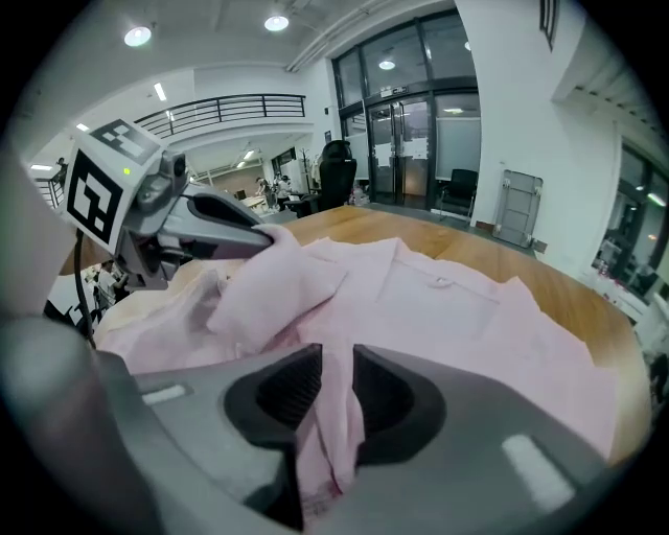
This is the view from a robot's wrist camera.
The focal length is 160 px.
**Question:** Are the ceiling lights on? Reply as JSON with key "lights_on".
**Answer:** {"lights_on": true}

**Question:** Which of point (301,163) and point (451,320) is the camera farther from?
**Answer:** point (301,163)

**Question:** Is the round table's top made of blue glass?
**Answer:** No, it looks like brown wood.

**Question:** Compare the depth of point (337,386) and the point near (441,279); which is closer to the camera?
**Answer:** point (337,386)

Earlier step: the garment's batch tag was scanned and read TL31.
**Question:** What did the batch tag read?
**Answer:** The batch tag read TL31.

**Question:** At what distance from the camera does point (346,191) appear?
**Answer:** about 1.369 m

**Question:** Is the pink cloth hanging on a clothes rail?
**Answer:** No, the pink cloth is lying on the table.

